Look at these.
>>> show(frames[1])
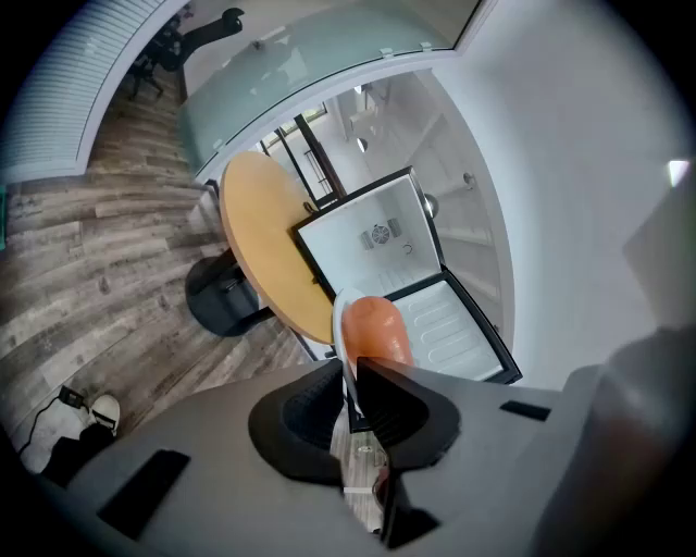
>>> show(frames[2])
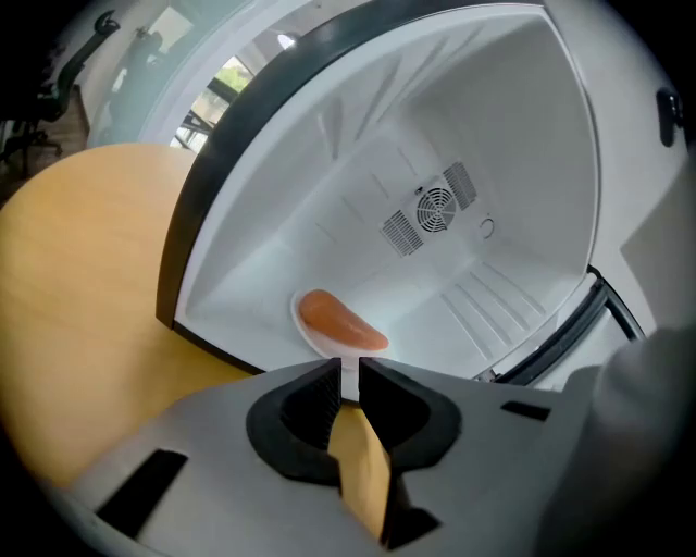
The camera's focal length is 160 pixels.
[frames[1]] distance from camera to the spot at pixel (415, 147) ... 11 ft
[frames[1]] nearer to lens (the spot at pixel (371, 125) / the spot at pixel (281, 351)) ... the spot at pixel (281, 351)
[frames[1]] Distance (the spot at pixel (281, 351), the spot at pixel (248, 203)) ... 4 ft
